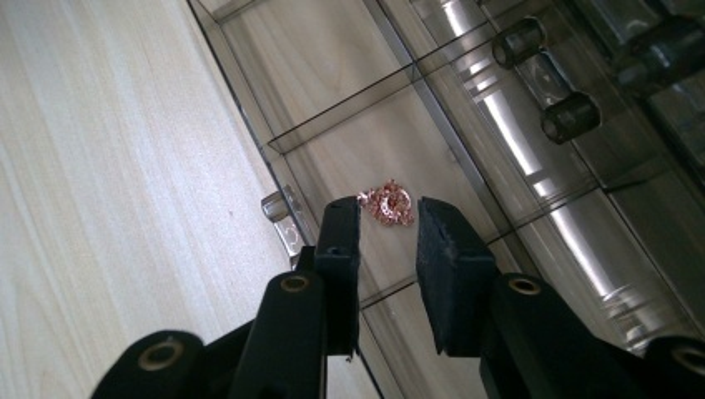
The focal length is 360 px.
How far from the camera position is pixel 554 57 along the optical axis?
0.10 meters

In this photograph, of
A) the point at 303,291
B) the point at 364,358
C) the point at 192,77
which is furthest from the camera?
the point at 192,77

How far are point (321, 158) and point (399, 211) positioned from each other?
0.133 feet

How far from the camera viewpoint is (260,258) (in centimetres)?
15.4

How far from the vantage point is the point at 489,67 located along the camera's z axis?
0.15 meters

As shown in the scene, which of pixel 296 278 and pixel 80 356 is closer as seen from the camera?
pixel 296 278

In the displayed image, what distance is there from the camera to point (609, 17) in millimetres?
66

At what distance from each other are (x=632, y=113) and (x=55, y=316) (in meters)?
0.22

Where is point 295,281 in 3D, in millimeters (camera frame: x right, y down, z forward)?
(-11, 16, 70)

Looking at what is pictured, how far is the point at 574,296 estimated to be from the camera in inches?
5.50

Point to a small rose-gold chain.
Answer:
[388, 203]

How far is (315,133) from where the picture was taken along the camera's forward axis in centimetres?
15.8

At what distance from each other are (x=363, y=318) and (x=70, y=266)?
13.3 cm

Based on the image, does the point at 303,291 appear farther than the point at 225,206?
No

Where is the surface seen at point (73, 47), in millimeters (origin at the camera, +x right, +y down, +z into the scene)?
(-137, -75, 177)

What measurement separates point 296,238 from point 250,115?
0.06m

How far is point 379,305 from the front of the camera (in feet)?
0.48

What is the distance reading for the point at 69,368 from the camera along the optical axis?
0.15 m
